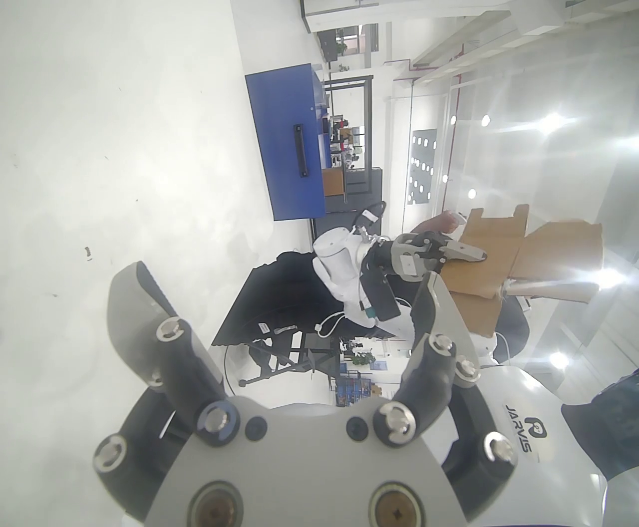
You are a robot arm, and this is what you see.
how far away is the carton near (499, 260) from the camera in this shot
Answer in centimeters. 28.8 cm
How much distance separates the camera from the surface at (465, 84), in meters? 5.618 m
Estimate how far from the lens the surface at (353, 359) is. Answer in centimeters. 591.5 cm
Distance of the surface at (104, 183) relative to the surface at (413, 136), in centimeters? 784.8 cm
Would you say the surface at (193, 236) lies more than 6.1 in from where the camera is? Yes
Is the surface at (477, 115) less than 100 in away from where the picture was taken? No
